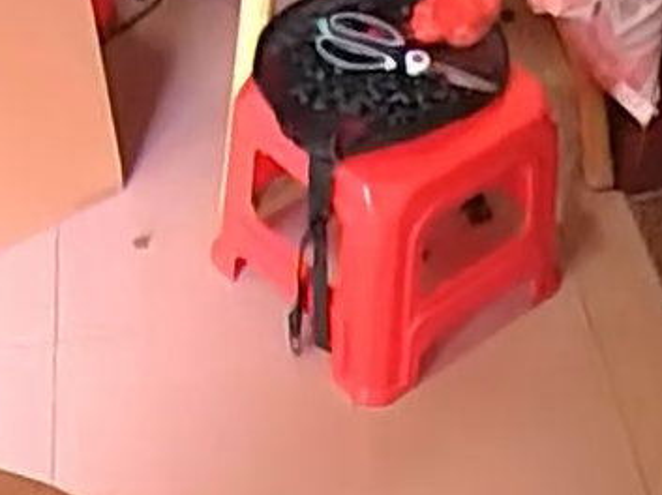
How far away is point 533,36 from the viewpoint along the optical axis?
1724mm

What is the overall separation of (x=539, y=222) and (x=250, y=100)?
35.3cm

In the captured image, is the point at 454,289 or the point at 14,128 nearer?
the point at 454,289

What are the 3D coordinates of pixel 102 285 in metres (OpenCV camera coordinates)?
(-0.276, 0.047, 1.531)

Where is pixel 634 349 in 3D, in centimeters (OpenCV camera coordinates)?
(33.4, 11.2, 138.4)

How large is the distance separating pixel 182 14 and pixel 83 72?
1.459 feet

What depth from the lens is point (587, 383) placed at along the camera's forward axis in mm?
1378

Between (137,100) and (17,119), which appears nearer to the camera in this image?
(17,119)

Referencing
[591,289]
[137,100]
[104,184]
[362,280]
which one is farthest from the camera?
[137,100]

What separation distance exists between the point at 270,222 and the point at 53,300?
275 mm

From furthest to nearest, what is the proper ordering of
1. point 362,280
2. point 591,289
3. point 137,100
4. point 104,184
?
point 137,100 → point 104,184 → point 591,289 → point 362,280

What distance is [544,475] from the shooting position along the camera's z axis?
1.332 meters

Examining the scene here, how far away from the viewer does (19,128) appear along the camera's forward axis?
1526 millimetres

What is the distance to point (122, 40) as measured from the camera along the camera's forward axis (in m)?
1.850

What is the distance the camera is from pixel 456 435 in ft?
4.500

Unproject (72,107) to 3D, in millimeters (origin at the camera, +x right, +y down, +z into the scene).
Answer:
(-306, -165, 1511)

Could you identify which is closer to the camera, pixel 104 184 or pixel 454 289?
pixel 454 289

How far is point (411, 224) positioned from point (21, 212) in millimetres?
589

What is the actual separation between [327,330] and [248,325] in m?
0.121

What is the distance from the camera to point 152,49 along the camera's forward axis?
1.855 meters

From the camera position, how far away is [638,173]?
1.656 m

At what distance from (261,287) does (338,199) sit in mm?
254

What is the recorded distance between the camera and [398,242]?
1.247 meters
